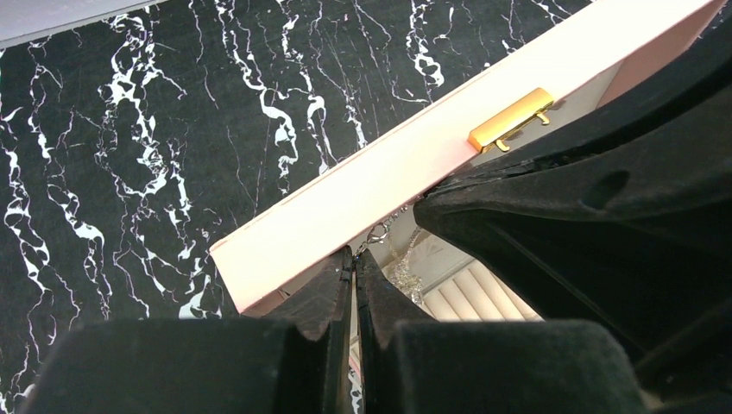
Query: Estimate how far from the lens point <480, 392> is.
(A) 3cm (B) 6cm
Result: A
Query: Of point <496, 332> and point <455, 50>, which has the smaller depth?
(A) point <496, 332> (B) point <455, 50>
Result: A
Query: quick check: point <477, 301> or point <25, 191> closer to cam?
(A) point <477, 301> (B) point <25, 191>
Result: A
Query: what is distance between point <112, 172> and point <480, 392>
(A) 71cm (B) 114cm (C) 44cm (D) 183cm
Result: C
